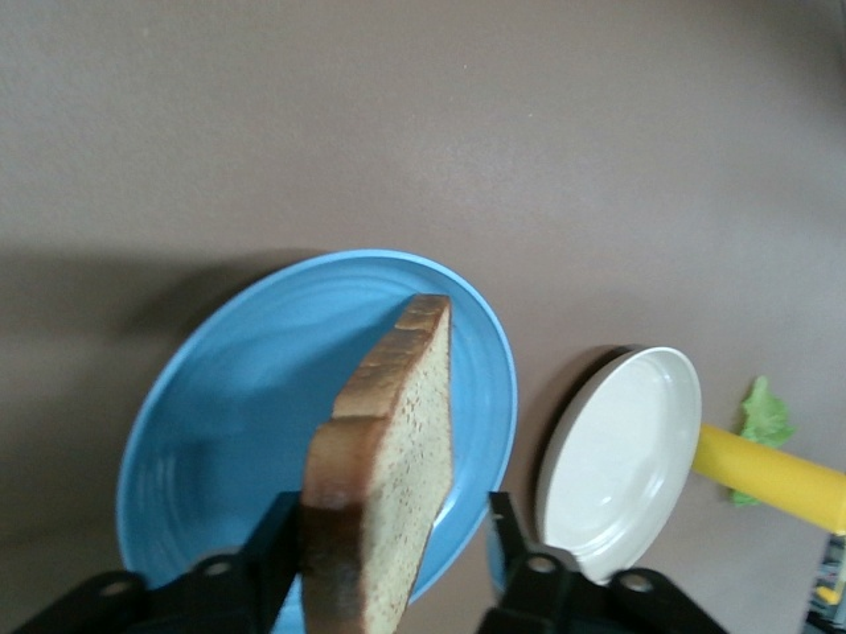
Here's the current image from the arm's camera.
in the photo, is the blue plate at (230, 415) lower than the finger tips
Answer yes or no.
No.
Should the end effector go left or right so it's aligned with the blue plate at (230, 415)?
left
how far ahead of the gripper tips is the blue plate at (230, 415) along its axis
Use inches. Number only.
2.3
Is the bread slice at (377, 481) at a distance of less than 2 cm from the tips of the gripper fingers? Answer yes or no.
No.
